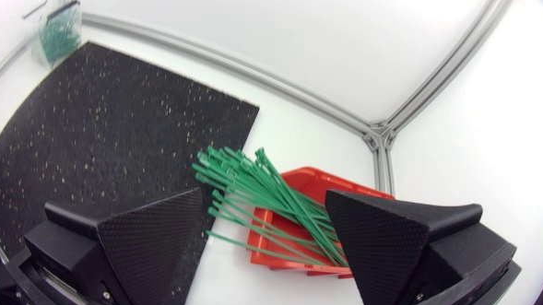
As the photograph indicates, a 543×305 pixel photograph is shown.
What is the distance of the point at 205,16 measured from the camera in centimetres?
44.1

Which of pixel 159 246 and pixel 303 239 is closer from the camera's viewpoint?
pixel 159 246

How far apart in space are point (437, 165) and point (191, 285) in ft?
1.715

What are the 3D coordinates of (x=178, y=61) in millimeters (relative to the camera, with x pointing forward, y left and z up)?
(488, 252, 244)

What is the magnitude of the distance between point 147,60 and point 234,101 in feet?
0.913

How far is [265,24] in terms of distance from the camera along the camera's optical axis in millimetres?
439

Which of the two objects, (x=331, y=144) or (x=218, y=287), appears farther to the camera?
(x=331, y=144)

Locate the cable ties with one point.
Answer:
[266,201]

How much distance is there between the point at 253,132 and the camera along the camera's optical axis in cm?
45.3

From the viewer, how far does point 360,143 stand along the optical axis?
1.878ft

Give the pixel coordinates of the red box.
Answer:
[335,183]

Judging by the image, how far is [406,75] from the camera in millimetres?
435

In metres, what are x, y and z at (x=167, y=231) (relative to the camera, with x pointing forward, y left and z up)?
(0.071, 0.040, -0.032)

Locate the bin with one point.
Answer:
[59, 26]

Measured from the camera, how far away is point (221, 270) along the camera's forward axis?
0.287 metres

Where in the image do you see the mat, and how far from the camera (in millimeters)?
(100, 142), 297 millimeters

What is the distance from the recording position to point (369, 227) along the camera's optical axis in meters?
0.068

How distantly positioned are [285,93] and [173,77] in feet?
0.950

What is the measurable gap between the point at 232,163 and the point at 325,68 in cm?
36.7

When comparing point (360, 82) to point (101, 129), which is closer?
point (101, 129)

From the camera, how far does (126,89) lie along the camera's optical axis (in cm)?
37.2
